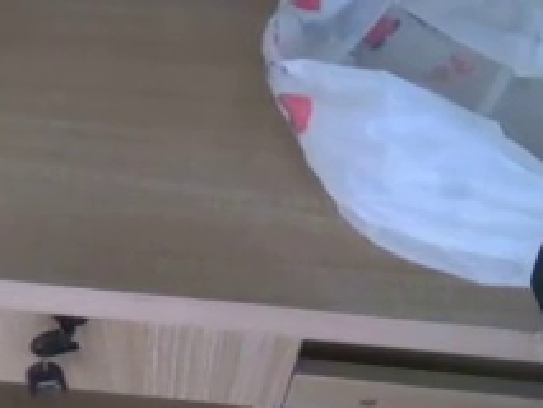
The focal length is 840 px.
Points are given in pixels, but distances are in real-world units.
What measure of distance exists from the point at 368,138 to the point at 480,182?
0.202 ft

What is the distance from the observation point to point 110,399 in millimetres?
1019

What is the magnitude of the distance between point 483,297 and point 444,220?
0.057m

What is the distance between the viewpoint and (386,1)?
635mm

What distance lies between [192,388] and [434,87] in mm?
261

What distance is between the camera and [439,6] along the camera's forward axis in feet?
2.159

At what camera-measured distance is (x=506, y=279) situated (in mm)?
503

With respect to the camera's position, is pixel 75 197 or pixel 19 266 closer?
pixel 19 266

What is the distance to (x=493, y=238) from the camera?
19.17 inches

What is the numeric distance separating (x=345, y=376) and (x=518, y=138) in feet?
0.621

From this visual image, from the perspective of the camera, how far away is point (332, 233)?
0.522 meters

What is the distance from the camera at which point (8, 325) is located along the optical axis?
51.1 cm

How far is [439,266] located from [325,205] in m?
0.077

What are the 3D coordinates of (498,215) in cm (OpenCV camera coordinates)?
(11.8, 0.8, 47.9)

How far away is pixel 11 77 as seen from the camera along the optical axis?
57.0 cm

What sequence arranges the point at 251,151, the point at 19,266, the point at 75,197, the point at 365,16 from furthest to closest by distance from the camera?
the point at 365,16, the point at 251,151, the point at 75,197, the point at 19,266

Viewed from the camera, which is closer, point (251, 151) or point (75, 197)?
point (75, 197)

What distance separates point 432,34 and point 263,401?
28.7 centimetres

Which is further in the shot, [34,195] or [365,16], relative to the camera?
[365,16]

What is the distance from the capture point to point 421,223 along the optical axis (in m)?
0.487

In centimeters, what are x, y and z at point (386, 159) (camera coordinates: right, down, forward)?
(5.9, -2.2, 47.3)

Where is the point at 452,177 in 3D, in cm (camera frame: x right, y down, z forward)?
(9.3, -1.2, 47.1)

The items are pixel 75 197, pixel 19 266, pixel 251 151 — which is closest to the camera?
pixel 19 266
